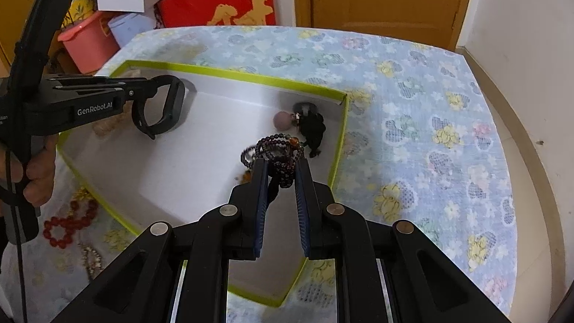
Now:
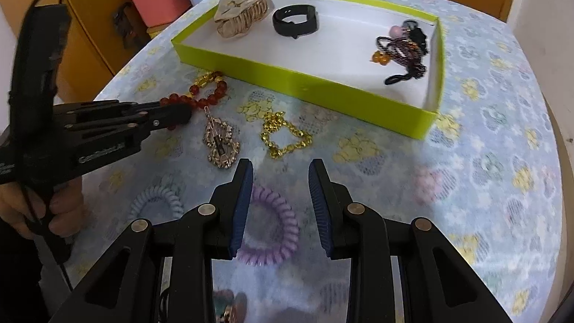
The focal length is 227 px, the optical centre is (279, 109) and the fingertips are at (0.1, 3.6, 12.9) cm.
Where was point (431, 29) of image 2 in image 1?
[336, 108]
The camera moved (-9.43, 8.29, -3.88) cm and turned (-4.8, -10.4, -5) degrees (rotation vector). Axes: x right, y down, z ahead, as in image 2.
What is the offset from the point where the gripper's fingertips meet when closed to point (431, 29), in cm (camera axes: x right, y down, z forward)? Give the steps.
In image 1: (336, 108)
Lens distortion: too large to triangulate
Estimated depth ≈ 20.4 cm
Right of the camera ≈ 17.2 cm
Down from the camera ≈ -9.1 cm
From the fingertips = (right, down, depth) − fingertips = (17.2, -9.1, 20.4) − (0.1, 3.6, 12.9) = (17.1, -12.7, 7.5) cm
Between the fingers? no
